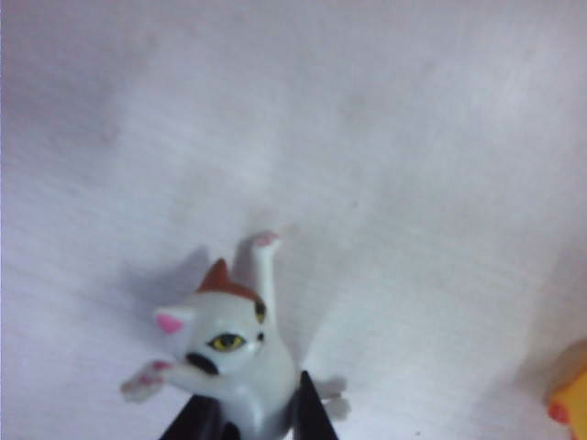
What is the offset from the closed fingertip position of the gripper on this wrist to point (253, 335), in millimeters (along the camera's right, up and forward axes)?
(-1, 13, -9)

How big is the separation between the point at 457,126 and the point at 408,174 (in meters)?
0.01

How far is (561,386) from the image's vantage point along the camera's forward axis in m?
0.12

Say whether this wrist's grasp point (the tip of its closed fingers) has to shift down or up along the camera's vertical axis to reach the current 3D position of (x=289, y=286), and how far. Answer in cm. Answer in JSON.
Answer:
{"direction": "up", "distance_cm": 2.0}

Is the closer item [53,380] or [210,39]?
[210,39]

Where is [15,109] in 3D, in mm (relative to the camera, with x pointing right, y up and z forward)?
(-59, 23, 86)

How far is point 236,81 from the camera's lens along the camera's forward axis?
0.287 ft

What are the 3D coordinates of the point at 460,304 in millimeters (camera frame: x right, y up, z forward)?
(42, -22, 107)

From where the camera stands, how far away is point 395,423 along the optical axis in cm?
11.8

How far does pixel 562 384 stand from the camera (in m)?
0.12

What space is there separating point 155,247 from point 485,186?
0.258 feet

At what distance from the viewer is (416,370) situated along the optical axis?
0.370 ft

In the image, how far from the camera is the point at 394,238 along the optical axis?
0.331 feet

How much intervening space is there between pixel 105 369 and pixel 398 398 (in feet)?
0.26

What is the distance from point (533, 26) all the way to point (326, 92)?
4.5cm

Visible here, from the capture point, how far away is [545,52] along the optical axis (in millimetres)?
90

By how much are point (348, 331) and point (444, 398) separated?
3.5 cm

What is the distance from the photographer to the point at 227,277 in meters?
0.10

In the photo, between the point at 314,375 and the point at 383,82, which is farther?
the point at 314,375

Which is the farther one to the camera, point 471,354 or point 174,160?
point 471,354

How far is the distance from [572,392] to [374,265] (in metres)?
0.07

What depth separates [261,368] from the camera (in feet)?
0.29

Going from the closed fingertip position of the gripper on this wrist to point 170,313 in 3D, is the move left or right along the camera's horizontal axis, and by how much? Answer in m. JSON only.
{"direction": "left", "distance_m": 0.018}

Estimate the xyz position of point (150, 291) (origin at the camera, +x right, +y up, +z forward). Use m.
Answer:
(-0.036, -0.018, 0.101)

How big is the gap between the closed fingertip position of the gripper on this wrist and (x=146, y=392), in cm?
3.1
